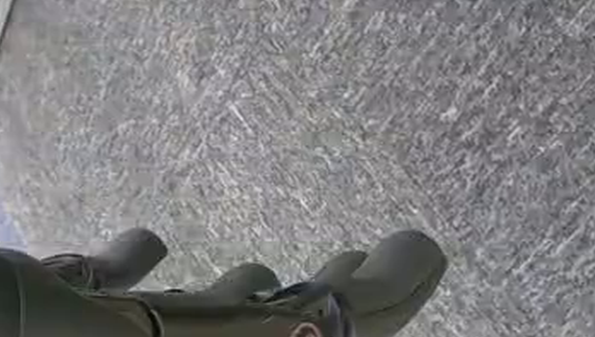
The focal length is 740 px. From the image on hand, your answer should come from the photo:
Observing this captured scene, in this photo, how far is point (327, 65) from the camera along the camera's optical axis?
825 mm

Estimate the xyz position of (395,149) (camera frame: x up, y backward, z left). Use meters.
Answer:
(0.019, -0.770, -0.099)

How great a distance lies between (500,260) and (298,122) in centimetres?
28.6

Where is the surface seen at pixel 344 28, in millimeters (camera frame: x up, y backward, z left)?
(149, -802, -48)

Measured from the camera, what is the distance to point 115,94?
1.124m

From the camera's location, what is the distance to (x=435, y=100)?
2.394ft

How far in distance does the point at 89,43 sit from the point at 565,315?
82.0cm

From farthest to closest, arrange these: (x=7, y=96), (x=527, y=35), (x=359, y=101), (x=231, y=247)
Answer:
(x=7, y=96), (x=231, y=247), (x=359, y=101), (x=527, y=35)

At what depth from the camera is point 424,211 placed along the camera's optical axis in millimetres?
749

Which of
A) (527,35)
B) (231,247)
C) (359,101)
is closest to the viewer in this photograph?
(527,35)

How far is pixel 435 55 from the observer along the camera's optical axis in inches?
28.57

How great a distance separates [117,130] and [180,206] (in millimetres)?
182

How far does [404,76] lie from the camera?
0.753 meters

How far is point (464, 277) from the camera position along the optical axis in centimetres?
72.5

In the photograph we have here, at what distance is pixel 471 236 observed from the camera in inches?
28.21

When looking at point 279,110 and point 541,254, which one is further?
point 279,110

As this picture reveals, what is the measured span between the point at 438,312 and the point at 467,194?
125 mm

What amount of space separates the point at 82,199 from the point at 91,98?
0.578 ft

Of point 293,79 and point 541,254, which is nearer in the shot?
point 541,254

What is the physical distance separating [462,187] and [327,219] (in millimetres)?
182

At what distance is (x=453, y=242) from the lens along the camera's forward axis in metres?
0.729

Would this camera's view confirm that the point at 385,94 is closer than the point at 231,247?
Yes

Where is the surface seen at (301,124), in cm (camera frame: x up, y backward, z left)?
(5.1, -86.1, -0.3)
